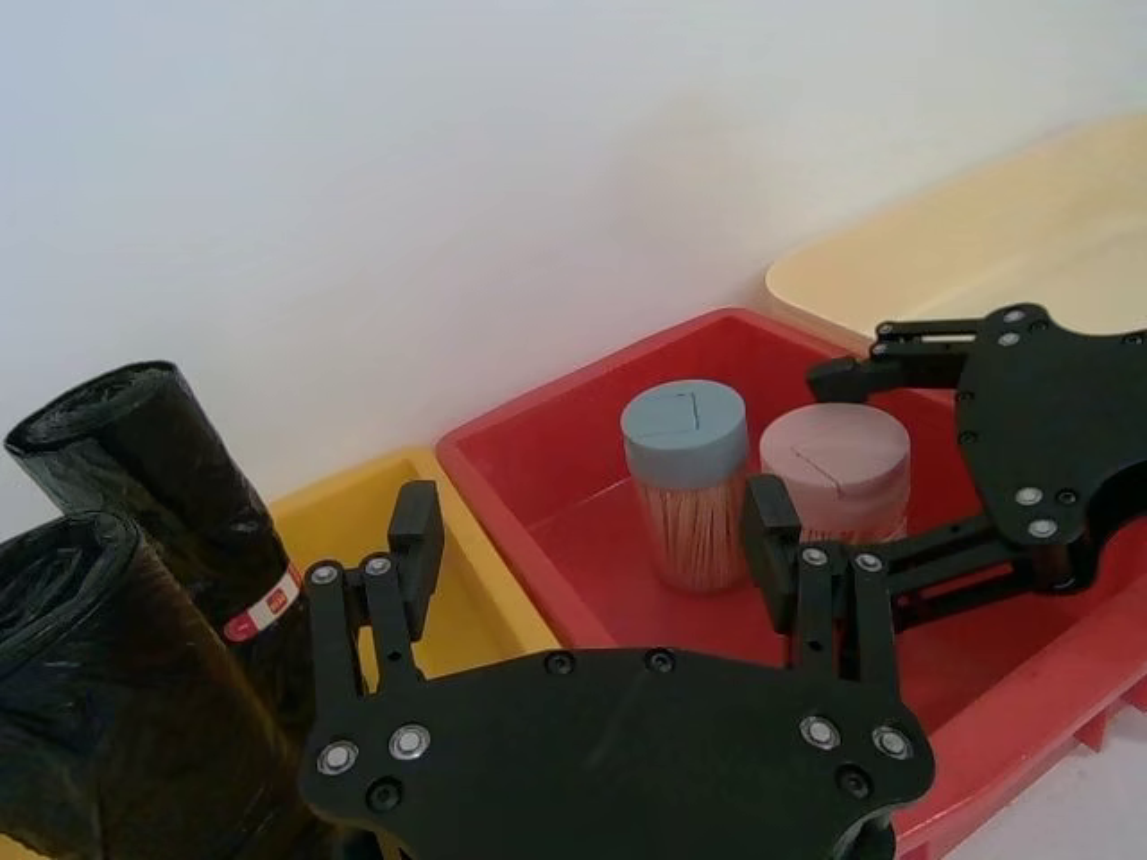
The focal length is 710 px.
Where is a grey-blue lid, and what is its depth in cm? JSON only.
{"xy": [683, 429], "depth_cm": 27.9}
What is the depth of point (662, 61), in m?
0.339
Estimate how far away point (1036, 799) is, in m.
0.216
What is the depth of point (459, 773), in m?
0.096
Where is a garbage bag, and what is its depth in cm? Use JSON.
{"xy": [129, 447], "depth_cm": 20.1}
